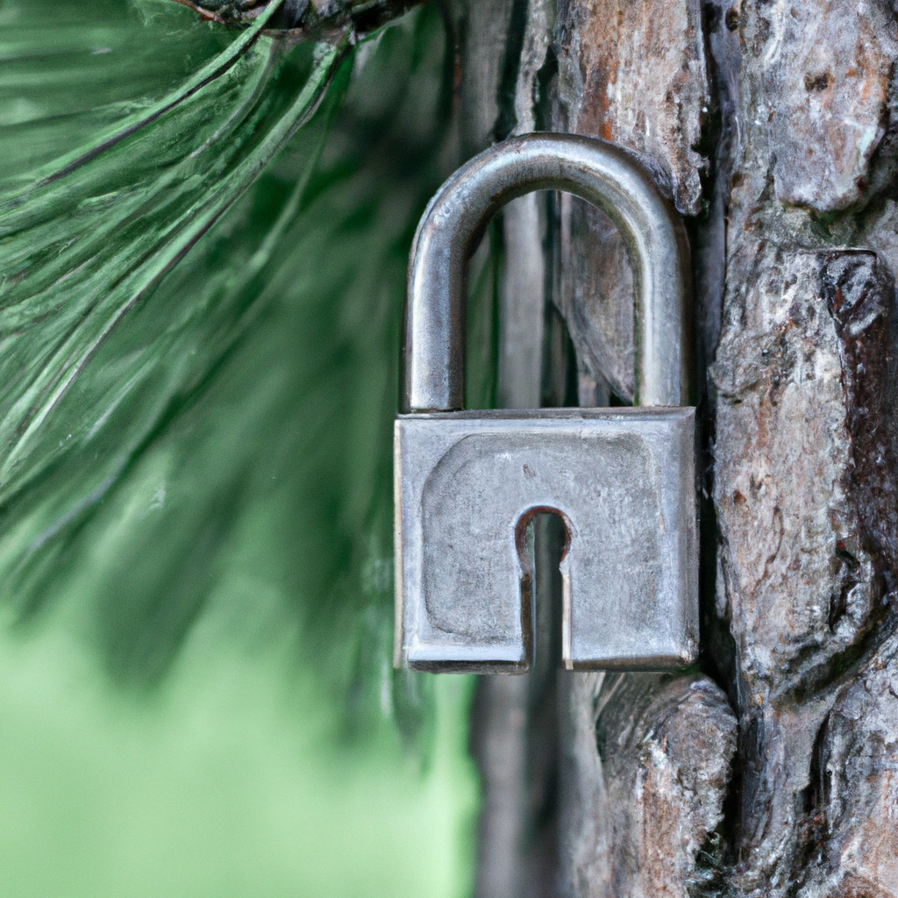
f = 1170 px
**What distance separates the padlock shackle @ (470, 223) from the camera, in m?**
Approx. 0.155 m.

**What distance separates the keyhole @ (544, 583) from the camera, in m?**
Approx. 0.184 m.

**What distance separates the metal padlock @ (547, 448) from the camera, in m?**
Approx. 0.152 m.

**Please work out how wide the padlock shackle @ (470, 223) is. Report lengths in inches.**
Approx. 1.5 in.

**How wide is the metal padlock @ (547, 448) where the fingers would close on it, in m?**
Approx. 0.038 m.

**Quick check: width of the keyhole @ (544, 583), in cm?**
Approx. 0.6 cm.

